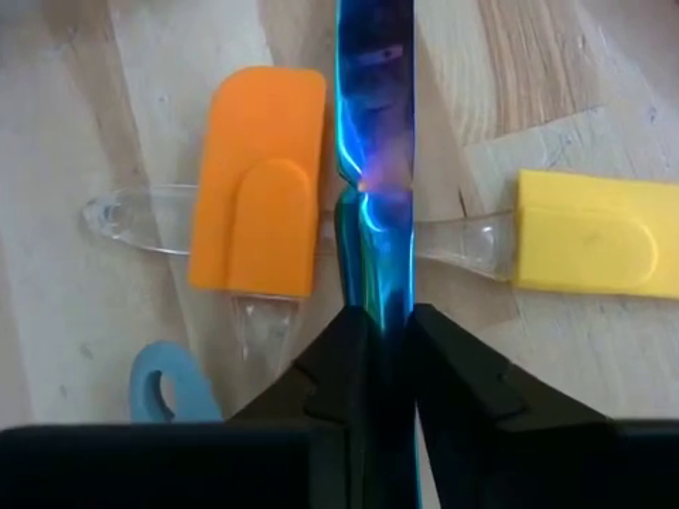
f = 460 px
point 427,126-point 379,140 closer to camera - Point 379,140
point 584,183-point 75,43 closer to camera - Point 584,183
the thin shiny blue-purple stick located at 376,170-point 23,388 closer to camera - The thin shiny blue-purple stick located at 376,170
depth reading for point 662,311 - 114 mm
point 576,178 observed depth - 115 mm
